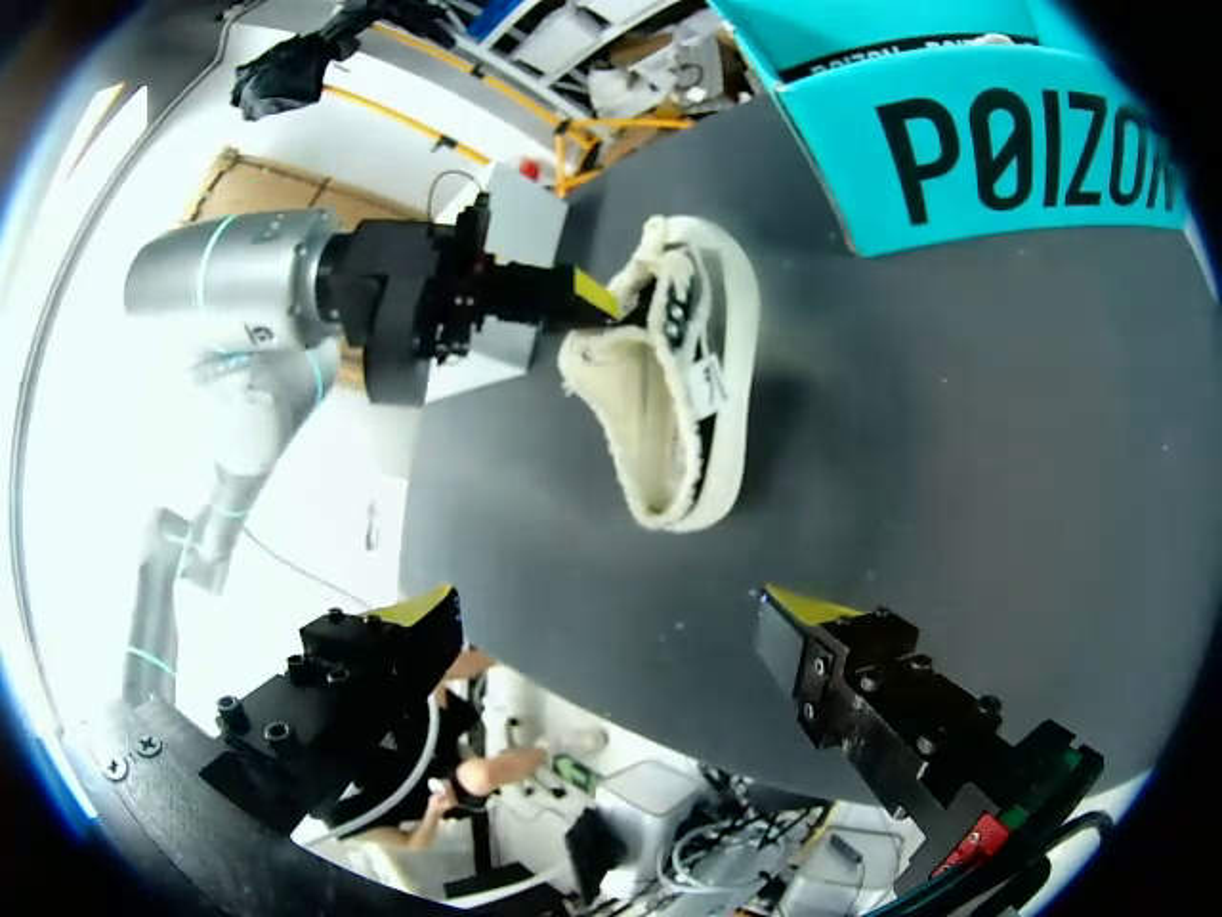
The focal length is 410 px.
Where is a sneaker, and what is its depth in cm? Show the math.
Position in the image: (642, 377)
Edges: (558, 361), (749, 381)
Span in pixels = √((749 − 558)² + (381 − 361)²) = 192 px
Actual span ≈ 13.5 cm
Distance from the camera = focal length × actual span / span in pixels = 410 × 13.5 / 192 = 28.8 cm
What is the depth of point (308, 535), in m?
1.20
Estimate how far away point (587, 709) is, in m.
0.32
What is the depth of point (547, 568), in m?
0.40
